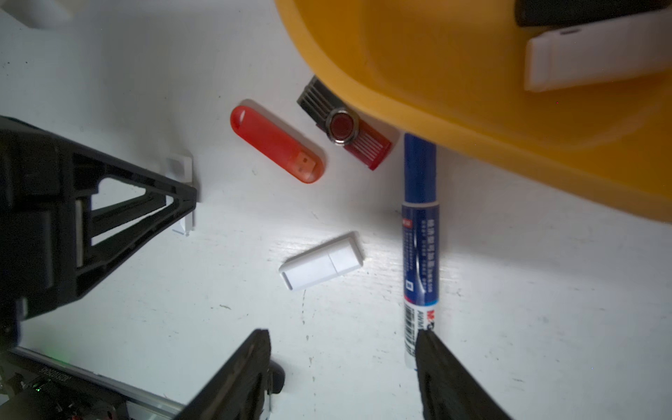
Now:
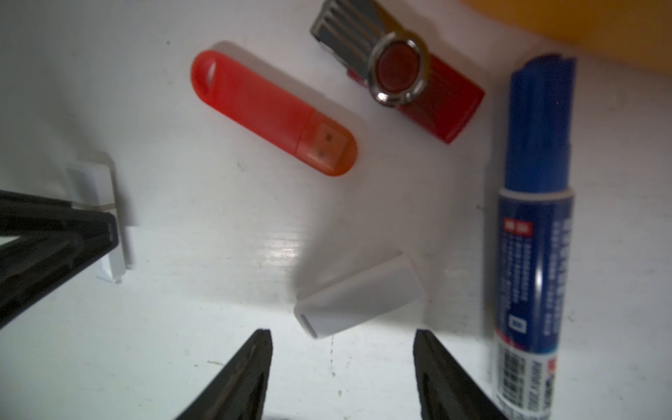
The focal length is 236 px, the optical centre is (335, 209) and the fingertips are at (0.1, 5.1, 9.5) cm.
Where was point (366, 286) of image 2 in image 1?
[324, 256]
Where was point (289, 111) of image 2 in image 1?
[283, 142]
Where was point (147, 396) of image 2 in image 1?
[175, 329]
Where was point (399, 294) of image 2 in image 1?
[345, 264]
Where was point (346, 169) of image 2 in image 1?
[314, 180]
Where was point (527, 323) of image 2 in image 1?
[413, 284]
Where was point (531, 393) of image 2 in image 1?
[418, 334]
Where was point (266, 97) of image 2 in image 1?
[270, 134]
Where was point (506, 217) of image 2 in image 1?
[403, 217]
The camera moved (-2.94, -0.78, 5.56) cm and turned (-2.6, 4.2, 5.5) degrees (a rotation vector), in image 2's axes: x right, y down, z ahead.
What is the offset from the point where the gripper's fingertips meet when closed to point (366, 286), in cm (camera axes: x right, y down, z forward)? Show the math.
Same point in image 1: (324, 256)
Lens distortion: small
Without the rotation = (324, 256) rotated by (2.6, -4.2, -5.5) degrees = (311, 247)
Shift in x = 311 - 366 = -55 px
Pixels from centre = 311 - 335 = -24 px
Depth = (focal length * move right - pixels from centre * move ahead) / shift = (236 * (-2.94) - (-24) * 5.56) / (-55) = (-693.84 - (-133.44)) / (-55) = -560.4 / (-55) = 10.2 cm
Right of the camera ≈ 1.4 cm
Down from the camera ≈ 3.1 cm
Offset = (right, down, depth) - fingertips = (1.4, 3.1, 10.2) - (0.1, 5.1, 9.5) = (1.3, -2.0, 0.7) cm
Between the fingers? maybe
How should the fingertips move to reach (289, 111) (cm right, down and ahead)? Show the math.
Same point in image 1: (283, 142)
Lens distortion: small
Without the rotation = (283, 142) rotated by (2.6, -4.2, -5.5) degrees = (257, 135)
Shift in x = 257 - 289 = -32 px
Pixels from centre = 257 - 335 = -78 px
Depth = (focal length * move right - pixels from centre * move ahead) / shift = (236 * (-2.94) - (-78) * 5.56) / (-32) = (-693.84 - (-433.68)) / (-32) = -260.16 / (-32) = 8.1 cm
Right of the camera ≈ -1.6 cm
Down from the camera ≈ -3.2 cm
Offset = (right, down, depth) - fingertips = (-1.6, -3.2, 8.1) - (0.1, 5.1, 9.5) = (-1.7, -8.3, -1.4) cm
Between the fingers? no
